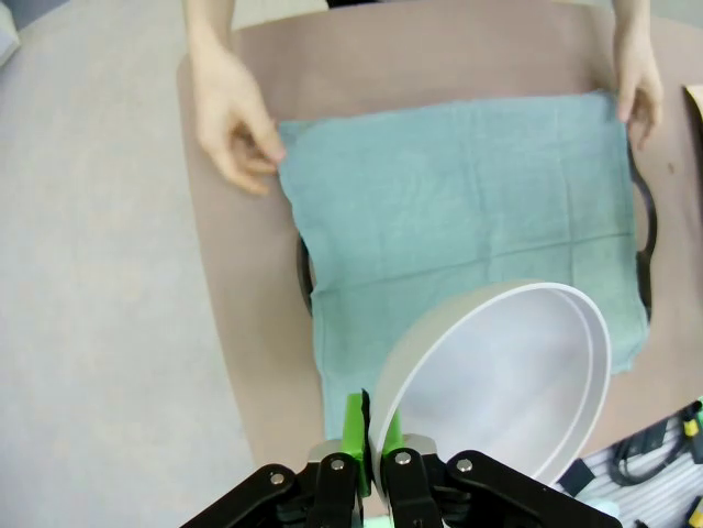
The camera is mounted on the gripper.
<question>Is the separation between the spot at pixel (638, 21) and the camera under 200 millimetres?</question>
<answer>No.</answer>
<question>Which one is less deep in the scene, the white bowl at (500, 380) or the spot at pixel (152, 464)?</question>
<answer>The white bowl at (500, 380).</answer>
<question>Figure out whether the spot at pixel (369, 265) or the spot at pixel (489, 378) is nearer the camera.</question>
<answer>The spot at pixel (489, 378).</answer>
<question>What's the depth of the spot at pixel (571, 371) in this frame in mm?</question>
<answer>160 millimetres.</answer>
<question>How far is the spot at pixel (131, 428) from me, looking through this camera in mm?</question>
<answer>1044 millimetres.</answer>
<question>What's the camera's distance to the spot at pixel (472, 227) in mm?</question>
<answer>402 millimetres.</answer>
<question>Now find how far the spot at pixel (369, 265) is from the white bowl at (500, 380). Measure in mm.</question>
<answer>244 millimetres.</answer>
